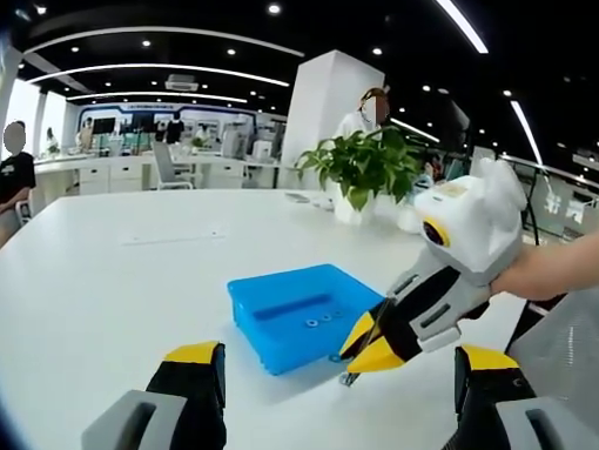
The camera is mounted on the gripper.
does the container at (298, 314) sit closer to the lens than point (368, 240) does
Answer yes or no.
Answer: yes
Is point (309, 192) nearer the camera than the tweezers at (352, 378), or is it the reverse?
Answer: Pretty sure it's the tweezers at (352, 378).
Depth to point (460, 409), please. [meters]
Answer: It's about 0.057 m away.
Estimate the camera's range to point (149, 163). [meters]
Answer: Approximately 2.307 m.
How far off is point (391, 401) from the tweezers at (352, 378)? [meters]
Answer: Around 0.048 m, point to point.
